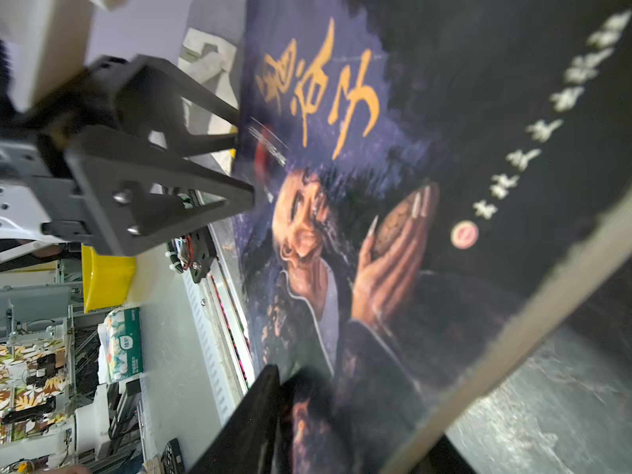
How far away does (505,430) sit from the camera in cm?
13.0

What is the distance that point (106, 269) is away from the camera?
2.137 ft

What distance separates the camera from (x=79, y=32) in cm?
13.4

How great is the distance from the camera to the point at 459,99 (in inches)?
2.08

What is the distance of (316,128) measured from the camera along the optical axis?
110 mm

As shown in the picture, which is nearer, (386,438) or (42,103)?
(386,438)

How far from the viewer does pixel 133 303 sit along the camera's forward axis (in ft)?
2.345

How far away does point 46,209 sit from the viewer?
5.57 inches

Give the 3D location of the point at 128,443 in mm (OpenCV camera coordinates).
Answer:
(-531, 548, 807)

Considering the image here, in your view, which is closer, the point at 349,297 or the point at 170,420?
the point at 349,297

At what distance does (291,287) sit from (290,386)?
3.4 cm

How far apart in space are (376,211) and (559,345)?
11.2 centimetres

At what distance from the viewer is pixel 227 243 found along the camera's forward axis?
0.347 meters

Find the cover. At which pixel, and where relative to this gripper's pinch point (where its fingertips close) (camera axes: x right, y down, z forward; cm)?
[357,205], offset (0.9, -5.7, -1.3)

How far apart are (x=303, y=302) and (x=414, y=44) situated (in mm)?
84

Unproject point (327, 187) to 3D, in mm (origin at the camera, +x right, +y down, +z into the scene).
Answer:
(5, -17, 99)

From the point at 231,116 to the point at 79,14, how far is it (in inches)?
3.38

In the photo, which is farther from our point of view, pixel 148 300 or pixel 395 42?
pixel 148 300
